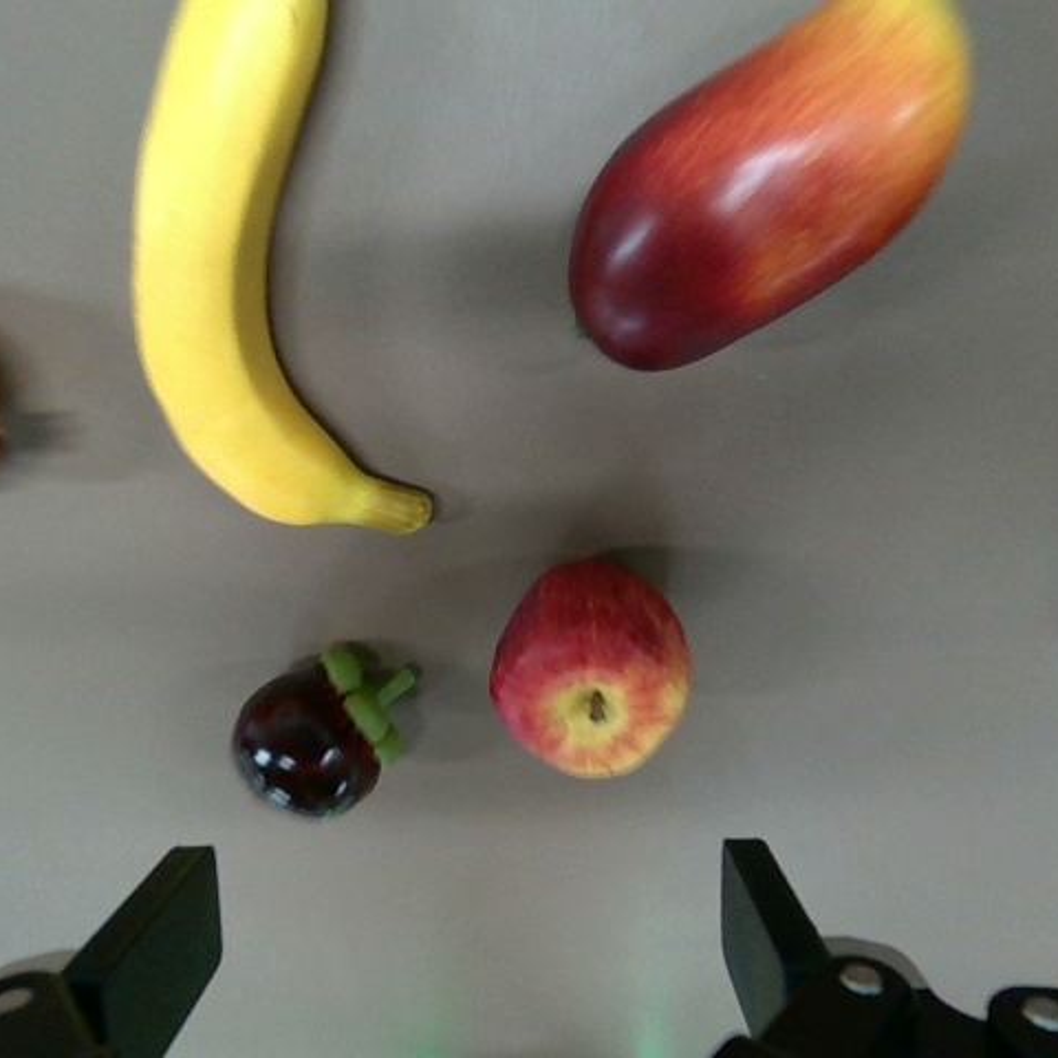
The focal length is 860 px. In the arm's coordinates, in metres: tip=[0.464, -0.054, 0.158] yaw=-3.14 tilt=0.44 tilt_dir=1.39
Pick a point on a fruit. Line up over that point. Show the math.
Fruit: pixel (779, 175)
Going straight down, the gripper lands at: (537, 469)
Offset right in the picture ≈ 0.066 m
Offset up in the picture ≈ 0.108 m
Picture right, in the arm's axes = (cos(yaw), sin(yaw)) = (cos(-3.14), sin(-3.14)) = (-1.000, -0.002)
Picture up, in the arm's axes = (-sin(yaw), cos(yaw)) = (0.002, -1.000)
Move = offset right × picture right + offset up × picture up = 0.066 × (-1.000, -0.002) + 0.108 × (0.002, -1.000) = (-0.066, -0.108) m
Target = tip + move = (0.464, -0.054) + (-0.066, -0.108) = (0.398, -0.162) m
Length of the move = √((-0.066)² + (-0.108)²) = 0.127 m
Lined up already (within 0.02 m)? 0.127 ≥ 0.02, so no
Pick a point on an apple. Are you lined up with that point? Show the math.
Apple: pixel (589, 677)
Going straight down, the gripper lands at: (537, 469)
Offset right in the picture ≈ 0.021 m
Offset up in the picture ≈ -0.048 m
Picture right, in the arm's axes = (cos(yaw), sin(yaw)) = (cos(-3.14), sin(-3.14)) = (-1.000, -0.002)
Picture up, in the arm's axes = (-sin(yaw), cos(yaw)) = (0.002, -1.000)
Move = offset right × picture right + offset up × picture up = 0.021 × (-1.000, -0.002) + (-0.048) × (0.002, -1.000) = (-0.021, 0.048) m
Target = tip + move = (0.464, -0.054) + (-0.021, 0.048) = (0.443, -0.006) m
Length of the move = √((-0.021)² + 0.048²) = 0.052 m
Lined up (within 0.02 m)? 0.052 ≥ 0.02, so no
